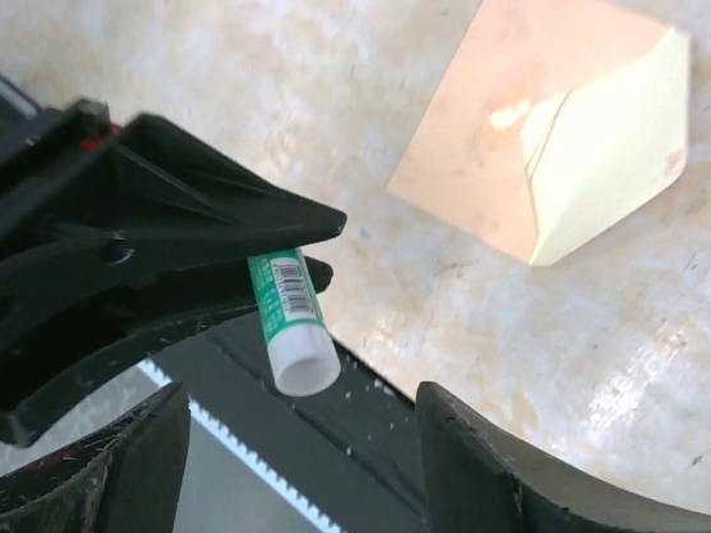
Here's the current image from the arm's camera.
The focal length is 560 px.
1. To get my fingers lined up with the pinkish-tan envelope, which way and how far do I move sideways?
6.1 inches right.
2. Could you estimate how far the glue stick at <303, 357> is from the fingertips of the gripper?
About 0.5 inches.
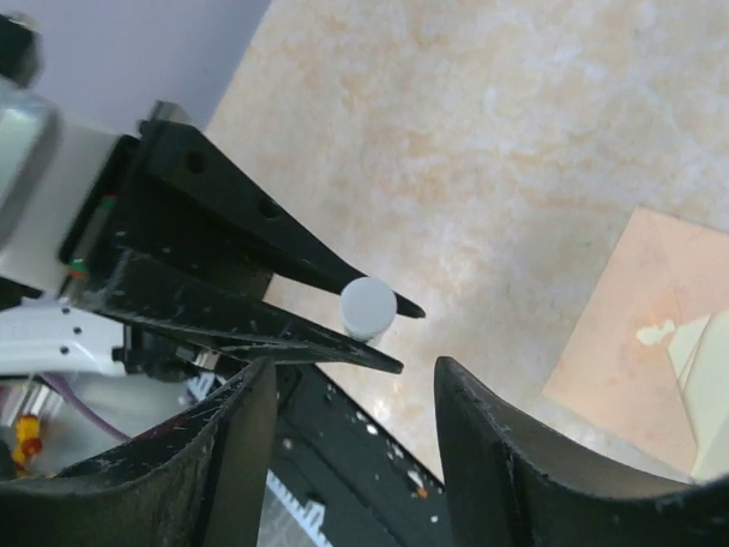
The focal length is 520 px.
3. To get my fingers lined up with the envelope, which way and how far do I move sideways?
9.2 inches right.
